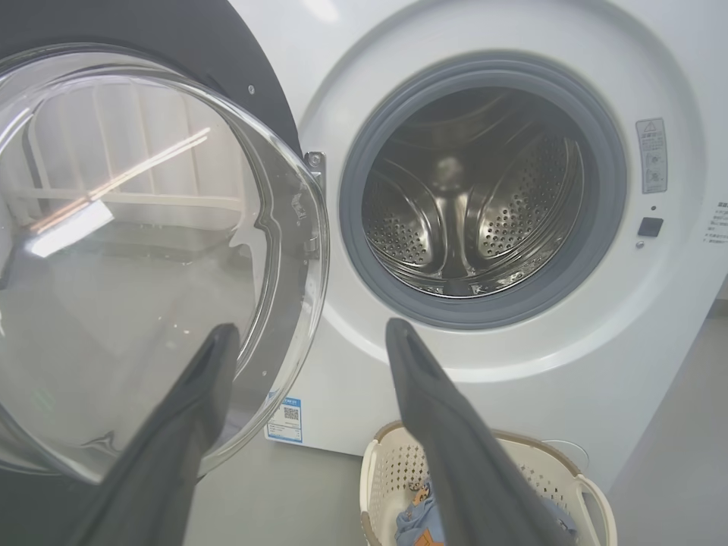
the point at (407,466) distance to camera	0.61m
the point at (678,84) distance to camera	0.41m
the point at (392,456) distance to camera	0.59m
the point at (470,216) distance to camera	0.84m
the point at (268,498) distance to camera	0.59m
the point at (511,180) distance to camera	0.81m
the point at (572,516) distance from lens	0.51m
